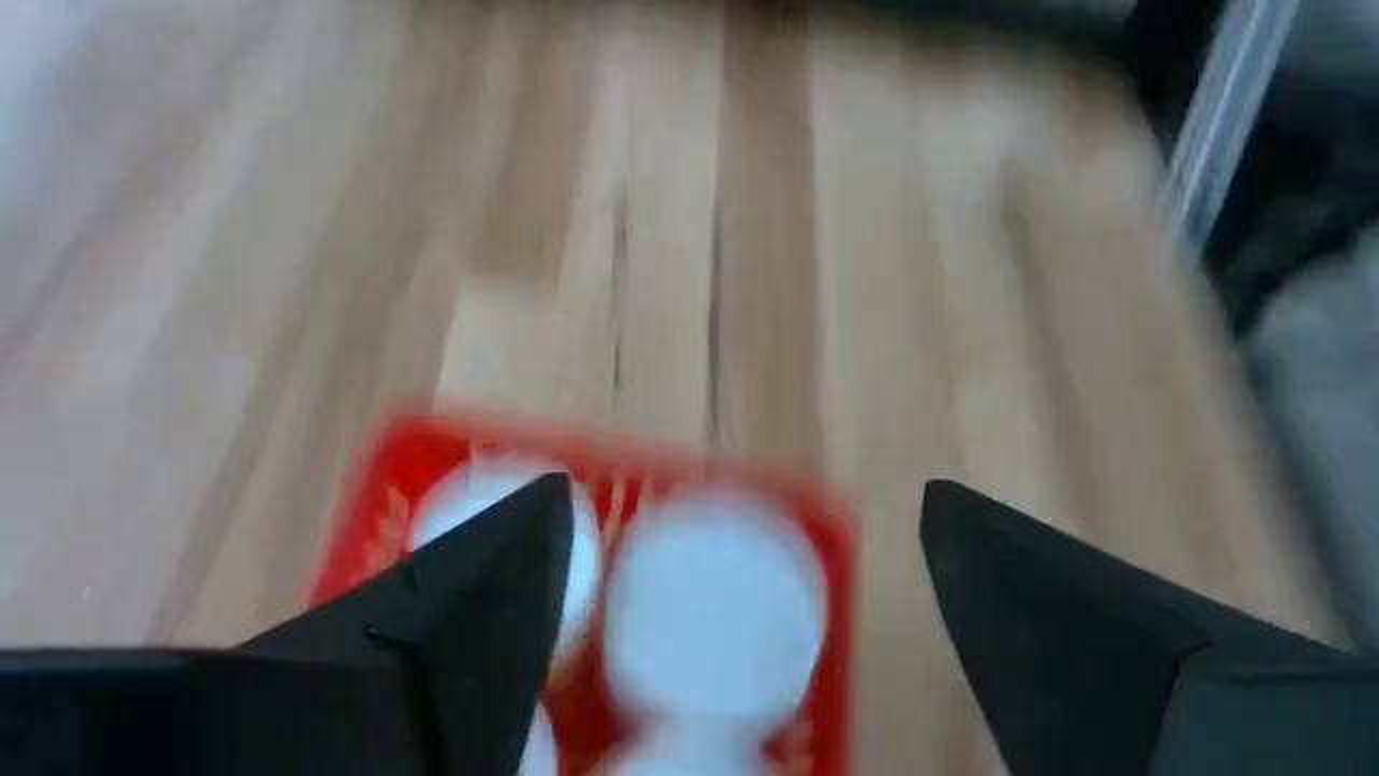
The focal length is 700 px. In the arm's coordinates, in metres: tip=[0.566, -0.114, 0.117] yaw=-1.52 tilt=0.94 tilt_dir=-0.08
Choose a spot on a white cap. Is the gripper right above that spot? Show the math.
White cap: at (716, 624)
Where the gripper would land: (721, 577)
Gap right in the image ≈ -0.001 m
Gap up in the image ≈ -0.009 m
Image right, in the arm's axes = (cos(yaw), sin(yaw)) = (cos(-1.52), sin(-1.52)) = (0.051, -0.999)
Image up, in the arm's axes = (-sin(yaw), cos(yaw)) = (0.999, 0.051)
Move = gap right * image right + gap up * image up = -0.001 * (0.051, -0.999) + (-0.009) * (0.999, 0.051) = (-0.009, 0.001) m
Target = tip + move = (0.566, -0.114) + (-0.009, 0.001) = (0.557, -0.113) m
Distance to move = sqrt((-0.009)^2 + 0.001^2) = 0.009 m
Lined up (within 0.02 m)? 0.009 < 0.02, so yes
